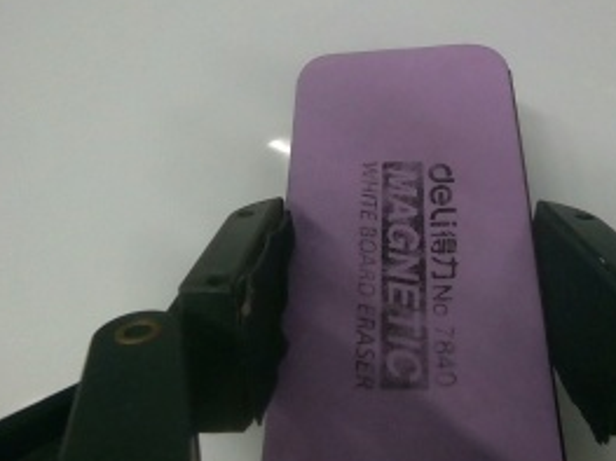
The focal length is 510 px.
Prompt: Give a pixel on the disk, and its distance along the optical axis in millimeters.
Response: Not found

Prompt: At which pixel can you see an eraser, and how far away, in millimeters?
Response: 413,225, 88 millimeters

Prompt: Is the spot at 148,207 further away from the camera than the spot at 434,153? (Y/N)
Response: Y

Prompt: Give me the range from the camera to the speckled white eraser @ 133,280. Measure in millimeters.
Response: Speckled white eraser not visible

